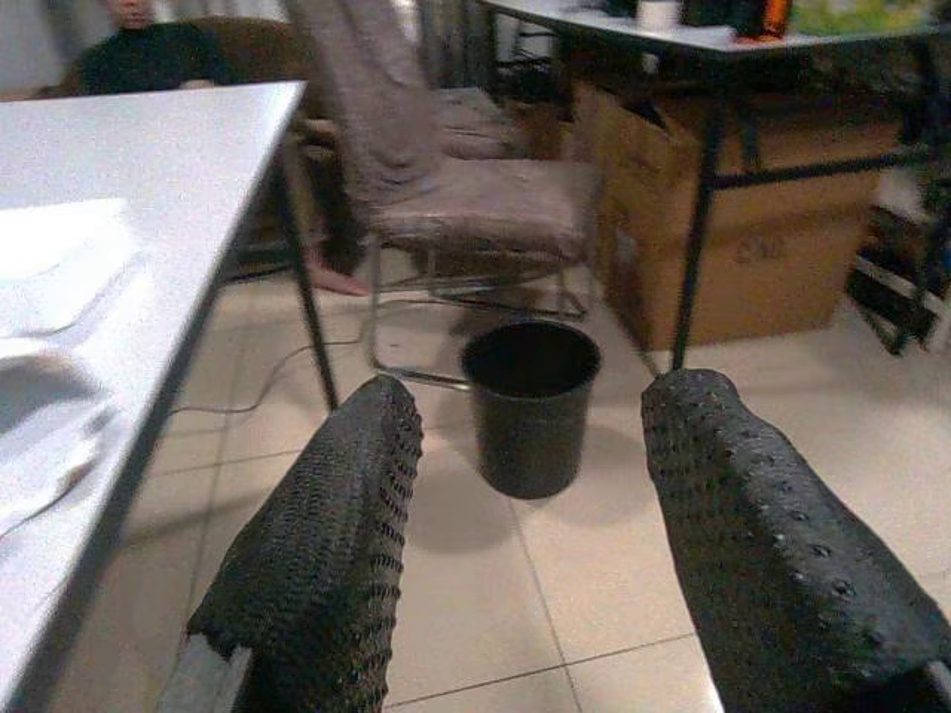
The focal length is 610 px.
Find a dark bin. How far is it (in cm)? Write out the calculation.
Position in the image: (540, 453)
Edge pixels: (476, 419), (587, 399)
Span in the image = sqrt((587 - 476)^2 + (419 - 399)^2) = 113 px
True span: about 19.1 cm
Depth = focal length * true span / span in the image = 610 * 19.1 / 113 = 103.1 cm
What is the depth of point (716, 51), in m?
0.92
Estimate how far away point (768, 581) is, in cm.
6.1
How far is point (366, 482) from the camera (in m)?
0.07
